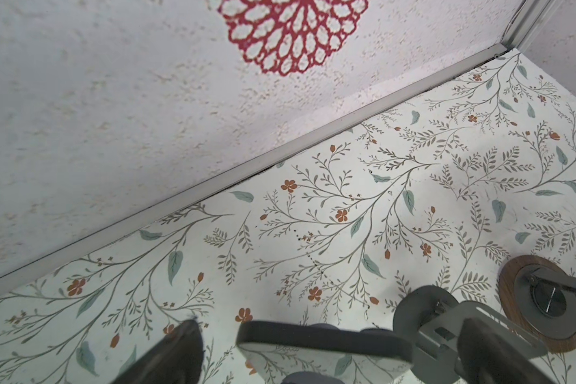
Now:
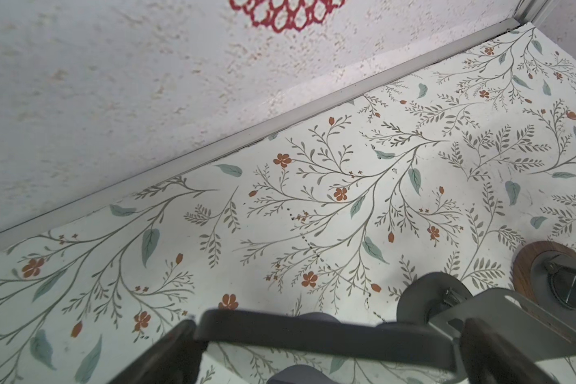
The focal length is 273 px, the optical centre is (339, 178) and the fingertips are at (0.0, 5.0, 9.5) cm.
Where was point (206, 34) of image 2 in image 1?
[223, 83]
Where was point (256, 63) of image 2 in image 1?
[265, 102]
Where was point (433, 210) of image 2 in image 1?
[425, 229]
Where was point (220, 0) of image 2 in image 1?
[235, 56]
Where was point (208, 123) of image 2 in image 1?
[223, 154]
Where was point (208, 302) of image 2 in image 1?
[227, 315]
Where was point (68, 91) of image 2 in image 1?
[110, 137]
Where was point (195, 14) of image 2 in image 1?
[214, 68]
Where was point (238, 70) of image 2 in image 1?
[249, 109]
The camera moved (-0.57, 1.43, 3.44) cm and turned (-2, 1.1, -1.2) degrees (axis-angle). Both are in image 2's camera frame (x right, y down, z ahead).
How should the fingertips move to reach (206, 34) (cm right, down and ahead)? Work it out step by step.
In image 1: (223, 83)
Lens distortion: small
Without the rotation = (223, 83) rotated by (2, -1.1, 1.2) degrees = (217, 69)
Parallax in y = 69 − 34 = 35 px
Pixels from centre = 69 − 178 = -109 px
Depth = (focal length × move down − pixels from centre × move ahead) / parallax = (273 × 1.43 − (-109) × 3.44) / 35 = (390.39 − (-374.96)) / 35 = 765.35 / 35 = 21.9 cm
Right of the camera ≈ -10.7 cm
Down from the camera ≈ -10.8 cm
Offset = (right, down, depth) − fingertips = (-10.7, -10.8, 21.9) − (0.0, 5.0, 9.5) = (-10.7, -15.8, 12.4) cm
Would the fingertips close on that exact spot? no
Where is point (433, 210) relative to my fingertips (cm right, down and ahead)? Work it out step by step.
In image 1: (425, 229)
Lens distortion: small
Without the rotation = (425, 229) rotated by (2, -1.1, 1.2) degrees = (418, 221)
Parallax in x = 418 − 433 = -15 px
Pixels from centre = 418 − 339 = 79 px
Depth = (focal length × move right − pixels from centre × move ahead) / parallax = (273 × (-0.57) − 79 × 3.44) / (-15) = (-155.61 − 271.76) / (-15) = -427.37 / (-15) = 28.5 cm
Right of the camera = (x − centre x) × depth / focal length = (433 − 339) × 28.5 / 273 = 9.8 cm
Down from the camera = (y − centre y) × depth / focal length = (210 − 178) × 28.5 / 273 = 3.3 cm
Offset = (right, down, depth) − fingertips = (9.8, 3.3, 28.5) − (0.0, 5.0, 9.5) = (9.8, -1.7, 19.0) cm
Would the fingertips close on that exact spot? no
